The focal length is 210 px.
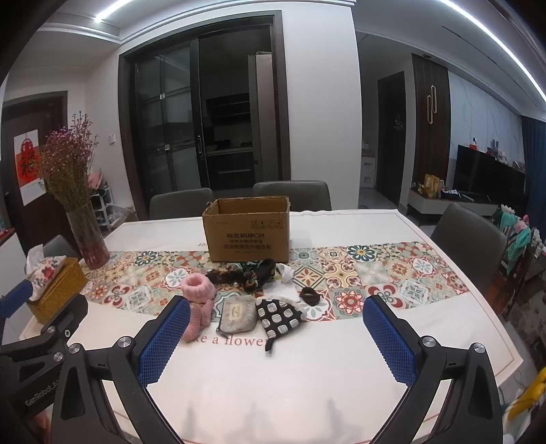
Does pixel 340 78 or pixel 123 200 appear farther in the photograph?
pixel 123 200

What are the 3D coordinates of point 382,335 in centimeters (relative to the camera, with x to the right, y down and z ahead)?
(5.2, 4.9, 8.5)

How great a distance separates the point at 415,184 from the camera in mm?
2305

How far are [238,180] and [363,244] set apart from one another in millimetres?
3256

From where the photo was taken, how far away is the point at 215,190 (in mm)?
3651

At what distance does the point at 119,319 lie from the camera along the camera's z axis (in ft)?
1.29

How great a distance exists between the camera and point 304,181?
0.98m

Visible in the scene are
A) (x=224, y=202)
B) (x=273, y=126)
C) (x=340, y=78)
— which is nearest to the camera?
(x=224, y=202)

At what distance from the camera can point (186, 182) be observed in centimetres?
180.3

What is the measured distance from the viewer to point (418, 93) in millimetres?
1741

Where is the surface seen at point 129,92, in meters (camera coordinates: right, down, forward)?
(-1.417, -1.377, 1.287)

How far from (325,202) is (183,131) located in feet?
4.69

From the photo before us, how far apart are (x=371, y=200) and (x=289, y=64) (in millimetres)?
2482

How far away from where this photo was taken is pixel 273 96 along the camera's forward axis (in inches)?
59.58

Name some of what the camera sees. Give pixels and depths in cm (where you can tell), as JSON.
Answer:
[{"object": "pink fluffy headband", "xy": [197, 287], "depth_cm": 44.2}, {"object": "grey pouch", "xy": [237, 314], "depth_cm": 41.8}, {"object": "dark scrunchie", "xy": [309, 295], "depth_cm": 45.5}, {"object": "woven tissue box", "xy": [56, 288]}, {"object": "dark patterned scarf", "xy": [248, 273], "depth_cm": 50.4}, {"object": "black-and-white patterned pouch", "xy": [278, 316], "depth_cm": 38.7}]

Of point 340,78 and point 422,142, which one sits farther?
point 422,142

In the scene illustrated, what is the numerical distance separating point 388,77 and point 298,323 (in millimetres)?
3719

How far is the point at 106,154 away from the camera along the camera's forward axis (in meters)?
1.49
